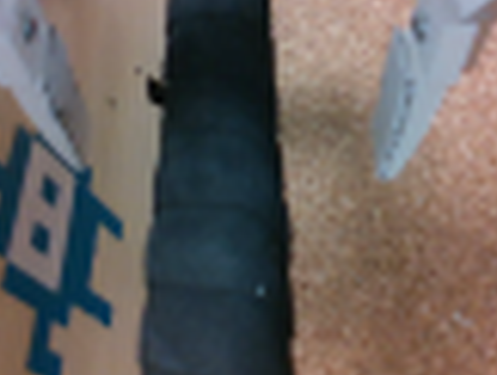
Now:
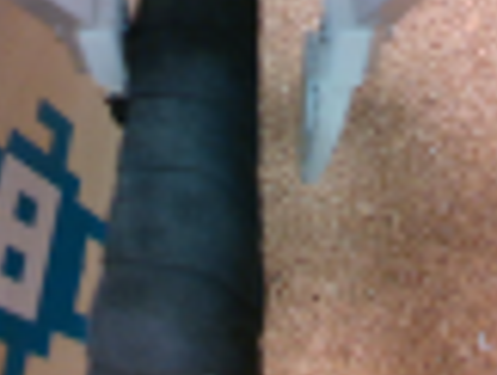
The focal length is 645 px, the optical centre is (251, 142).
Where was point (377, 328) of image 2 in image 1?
[363, 311]
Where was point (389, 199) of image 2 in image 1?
[370, 197]
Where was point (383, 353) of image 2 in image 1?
[369, 333]
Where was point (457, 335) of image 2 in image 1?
[437, 313]
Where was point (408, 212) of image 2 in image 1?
[387, 207]
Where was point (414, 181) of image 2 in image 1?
[391, 179]
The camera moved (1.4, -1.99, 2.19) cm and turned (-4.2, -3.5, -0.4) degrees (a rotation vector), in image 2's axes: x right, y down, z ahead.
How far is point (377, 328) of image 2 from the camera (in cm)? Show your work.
In image 1: (363, 311)
Lens distortion: small
Corrected for the turn = (363, 311) rotated by (4.2, 3.5, 0.4) degrees = (401, 264)
Parallax in y = 264 - 328 = -64 px
Pixels from centre = 264 - 142 = 122 px
Depth = (focal length × move down - pixels from centre × move ahead) / parallax = (645 × (-1.99) - 122 × 2.19) / (-64) = (-1283.55 - 267.18) / (-64) = -1550.73 / (-64) = 24.2 cm
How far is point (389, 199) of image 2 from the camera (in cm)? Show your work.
In image 1: (370, 197)
Lens distortion: small
Corrected for the turn = (370, 197) rotated by (4.2, 3.5, 0.4) degrees = (411, 151)
Parallax in y = 151 - 199 = -48 px
Pixels from centre = 151 - 142 = 9 px
Depth = (focal length × move down - pixels from centre × move ahead) / parallax = (645 × (-1.99) - 9 × 2.19) / (-48) = (-1283.55 - 19.71) / (-48) = -1303.26 / (-48) = 27.2 cm
